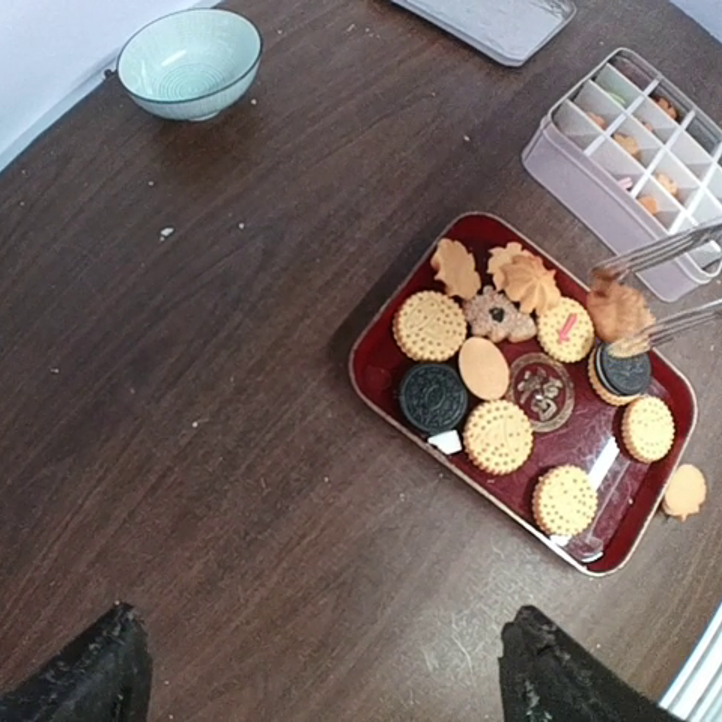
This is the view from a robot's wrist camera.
State the distance between the gripper fingertips and the dark red tray located at (585, 442). I need it in centimetres. Roughly is fine.
29
does the gripper need to shift left to line up with the leaf-shaped cookie located at (452, 262)
Write 1 for yes and 0 for no.
0
What is the depth value of the leaf-shaped cookie located at (452, 262) (centimetres)? Roughly is fine.
33
